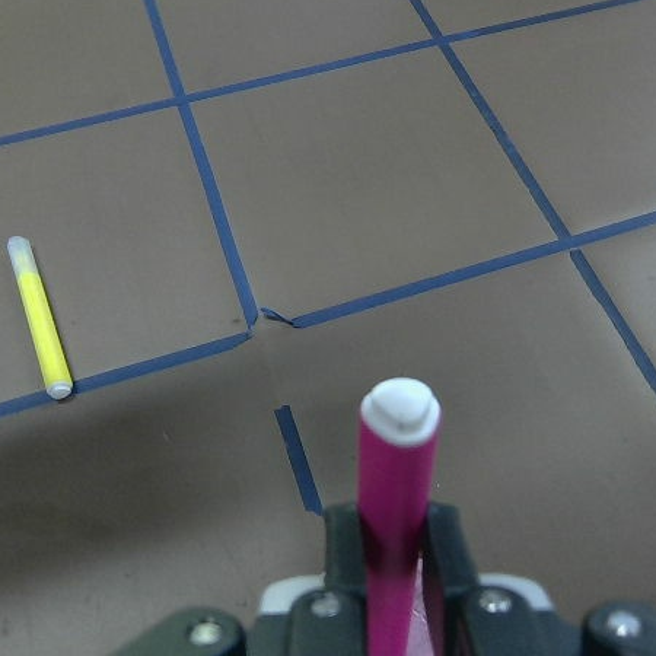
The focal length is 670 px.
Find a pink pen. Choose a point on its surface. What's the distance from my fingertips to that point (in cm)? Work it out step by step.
Where the fingertips would meet: pixel (392, 555), depth ≈ 16.0 cm
Pink pen: pixel (401, 414), depth ≈ 12.7 cm
Forward = object depth - fingertip depth = 12.7 - 16.0 = -3.3 cm
Right of the fingertips ≈ 0.0 cm
Down from the fingertips ≈ -3.9 cm
Straight-line distance = √(forward² + right² + down²) = √((-3.3)² + 0.0² + (-3.9)²) = 5.1 cm
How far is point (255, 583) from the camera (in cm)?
38.1
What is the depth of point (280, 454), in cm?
41.9
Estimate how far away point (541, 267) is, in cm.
49.2
